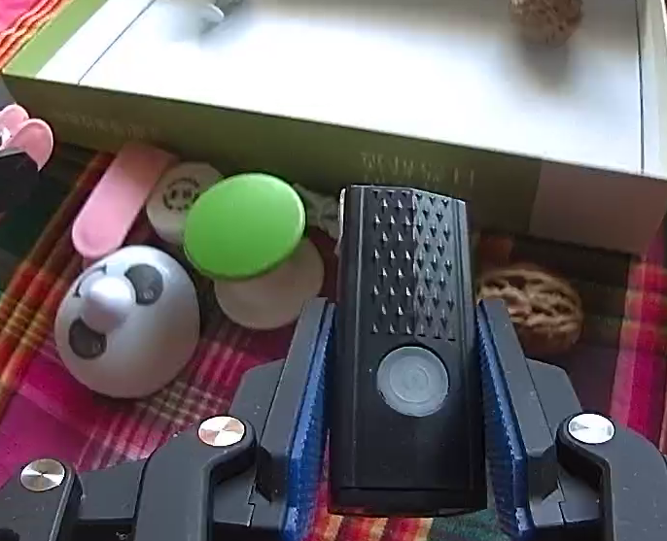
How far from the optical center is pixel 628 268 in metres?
0.162

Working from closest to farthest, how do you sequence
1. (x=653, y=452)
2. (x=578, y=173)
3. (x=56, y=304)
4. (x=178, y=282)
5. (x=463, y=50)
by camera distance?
(x=653, y=452), (x=578, y=173), (x=178, y=282), (x=56, y=304), (x=463, y=50)

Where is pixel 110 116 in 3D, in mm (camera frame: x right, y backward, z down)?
(-79, -194, -51)

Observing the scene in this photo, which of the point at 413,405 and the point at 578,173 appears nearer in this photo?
the point at 413,405

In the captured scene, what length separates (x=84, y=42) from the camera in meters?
0.239

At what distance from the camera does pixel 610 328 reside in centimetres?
15.4

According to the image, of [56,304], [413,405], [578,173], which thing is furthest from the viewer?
[56,304]

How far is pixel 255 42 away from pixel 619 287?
177mm

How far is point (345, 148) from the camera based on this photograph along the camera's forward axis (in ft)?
0.539

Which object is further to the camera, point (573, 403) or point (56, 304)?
point (56, 304)

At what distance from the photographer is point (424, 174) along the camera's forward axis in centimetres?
16.2

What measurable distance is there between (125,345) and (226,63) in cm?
13.4

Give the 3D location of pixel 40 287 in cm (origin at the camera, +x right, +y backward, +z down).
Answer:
(-10.1, -19.1, 0.9)

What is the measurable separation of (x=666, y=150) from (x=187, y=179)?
14.3cm

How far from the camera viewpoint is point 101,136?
0.685ft

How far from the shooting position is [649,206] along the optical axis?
5.61 inches

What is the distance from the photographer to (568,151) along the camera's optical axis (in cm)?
18.7

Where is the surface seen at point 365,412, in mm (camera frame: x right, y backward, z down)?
(5, -104, 25)

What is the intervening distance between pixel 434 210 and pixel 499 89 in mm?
108

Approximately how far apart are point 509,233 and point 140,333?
110mm

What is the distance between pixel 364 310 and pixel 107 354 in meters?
0.082

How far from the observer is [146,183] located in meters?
0.180
